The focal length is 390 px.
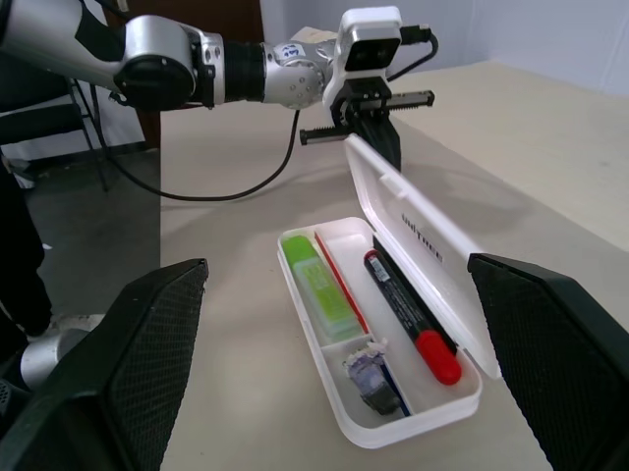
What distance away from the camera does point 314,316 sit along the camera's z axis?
29.5 centimetres

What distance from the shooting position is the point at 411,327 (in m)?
0.27

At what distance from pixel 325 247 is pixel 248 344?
0.11m

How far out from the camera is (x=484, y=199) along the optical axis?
425 millimetres

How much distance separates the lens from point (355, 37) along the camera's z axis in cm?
29.5

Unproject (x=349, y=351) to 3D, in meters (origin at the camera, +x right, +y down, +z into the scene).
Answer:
(0.026, 0.079, 0.264)

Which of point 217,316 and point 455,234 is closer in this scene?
point 455,234

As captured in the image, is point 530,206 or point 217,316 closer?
point 217,316

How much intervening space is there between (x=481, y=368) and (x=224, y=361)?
0.567 ft

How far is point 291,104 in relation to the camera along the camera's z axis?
0.40m

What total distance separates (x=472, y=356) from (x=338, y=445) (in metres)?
0.10

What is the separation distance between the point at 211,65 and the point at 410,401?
317 millimetres

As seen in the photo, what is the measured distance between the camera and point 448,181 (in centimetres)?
46.1

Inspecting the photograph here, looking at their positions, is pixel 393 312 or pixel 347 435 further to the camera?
pixel 393 312

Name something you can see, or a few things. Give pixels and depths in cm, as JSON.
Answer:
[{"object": "case", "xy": [393, 325], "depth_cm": 28.7}]

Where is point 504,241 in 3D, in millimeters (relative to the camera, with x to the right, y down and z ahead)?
(182, 6, 363)

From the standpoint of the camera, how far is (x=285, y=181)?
0.47 metres

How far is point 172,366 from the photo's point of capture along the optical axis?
0.251 ft
